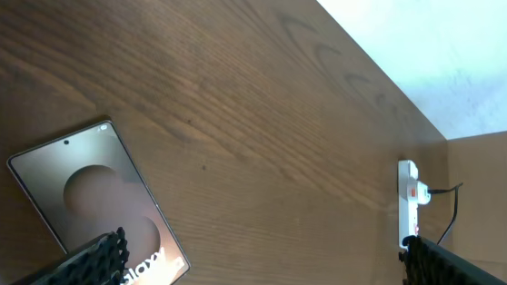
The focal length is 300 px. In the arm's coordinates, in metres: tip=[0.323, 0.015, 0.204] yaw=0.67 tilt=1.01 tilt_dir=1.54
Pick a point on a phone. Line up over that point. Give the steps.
Phone: at (76, 174)
Spot straight below the gripper: (86, 231)
Gap right in the image ≈ -0.014 m
Gap up in the image ≈ 0.044 m
Image right, in the arm's axes = (cos(yaw), sin(yaw)) = (cos(0.67), sin(0.67)) = (0.784, 0.621)
Image up, in the arm's axes = (-sin(yaw), cos(yaw)) = (-0.621, 0.784)
Move = gap right * image right + gap up * image up = -0.014 * (0.784, 0.621) + 0.044 * (-0.621, 0.784) = (-0.038, 0.026) m
Goal = tip + move = (0.323, 0.015) + (-0.038, 0.026) = (0.285, 0.041) m
Distance to move = sqrt((-0.038)^2 + 0.026^2) = 0.046 m
Lined up to begin with (within 0.02 m)? 0.046 >= 0.02, so no
